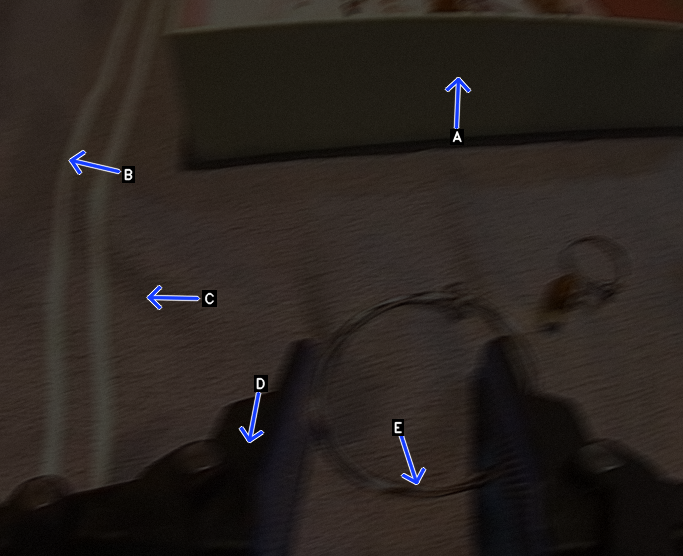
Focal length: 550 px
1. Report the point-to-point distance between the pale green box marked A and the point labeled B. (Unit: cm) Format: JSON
{"answer_cm": 12.4}
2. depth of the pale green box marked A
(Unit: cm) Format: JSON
{"answer_cm": 15.5}
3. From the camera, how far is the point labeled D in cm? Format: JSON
{"answer_cm": 9.0}
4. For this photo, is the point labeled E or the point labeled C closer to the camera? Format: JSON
{"answer": "point labeled E"}
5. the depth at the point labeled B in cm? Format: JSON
{"answer_cm": 16.0}
